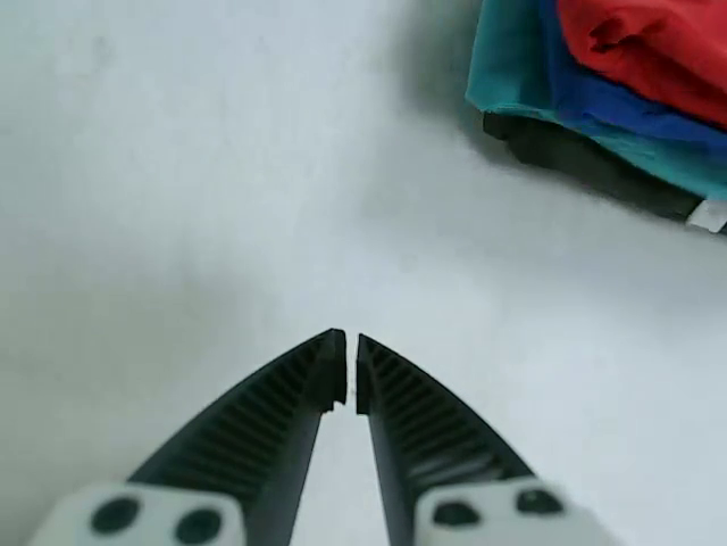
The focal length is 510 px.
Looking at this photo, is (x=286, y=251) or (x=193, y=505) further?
(x=286, y=251)

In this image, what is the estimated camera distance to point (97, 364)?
0.555 ft

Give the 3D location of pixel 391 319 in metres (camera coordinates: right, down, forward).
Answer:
(0.006, 0.017, 0.190)

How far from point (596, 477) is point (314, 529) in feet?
0.34

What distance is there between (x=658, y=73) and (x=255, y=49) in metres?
0.15

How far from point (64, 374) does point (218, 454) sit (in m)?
0.11

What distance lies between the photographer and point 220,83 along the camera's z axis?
0.20m

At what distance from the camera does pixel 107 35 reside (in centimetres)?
19.8

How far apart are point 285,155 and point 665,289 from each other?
165 mm

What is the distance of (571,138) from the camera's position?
0.18m

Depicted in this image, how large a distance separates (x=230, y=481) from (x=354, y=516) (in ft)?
0.34

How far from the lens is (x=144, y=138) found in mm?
191

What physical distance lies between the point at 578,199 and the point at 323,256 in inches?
4.40

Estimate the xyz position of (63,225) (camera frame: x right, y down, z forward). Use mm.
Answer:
(-108, -16, 178)

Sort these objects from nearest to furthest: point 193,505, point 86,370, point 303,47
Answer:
point 193,505 → point 86,370 → point 303,47

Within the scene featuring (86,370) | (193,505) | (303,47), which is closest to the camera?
(193,505)

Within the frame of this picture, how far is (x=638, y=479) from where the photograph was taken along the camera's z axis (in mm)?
194

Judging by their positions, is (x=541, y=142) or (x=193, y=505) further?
(x=541, y=142)

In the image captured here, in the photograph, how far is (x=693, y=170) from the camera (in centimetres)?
18.6

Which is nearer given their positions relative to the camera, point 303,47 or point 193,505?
point 193,505

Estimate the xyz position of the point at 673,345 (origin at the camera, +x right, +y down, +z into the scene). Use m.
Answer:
(0.121, 0.029, 0.210)

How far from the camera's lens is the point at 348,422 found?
0.18 meters

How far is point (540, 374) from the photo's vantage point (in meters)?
0.20
